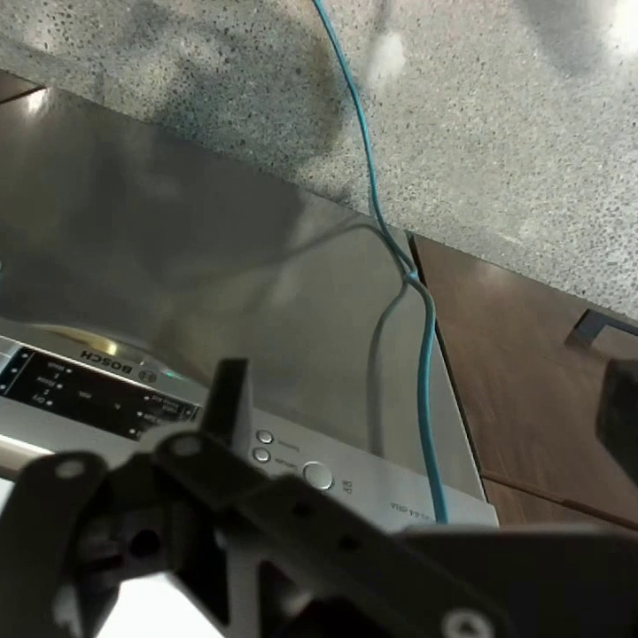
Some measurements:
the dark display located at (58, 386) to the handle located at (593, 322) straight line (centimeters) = 79.3
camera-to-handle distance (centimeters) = 94.7
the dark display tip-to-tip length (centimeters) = 10.2
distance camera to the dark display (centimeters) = 40.5
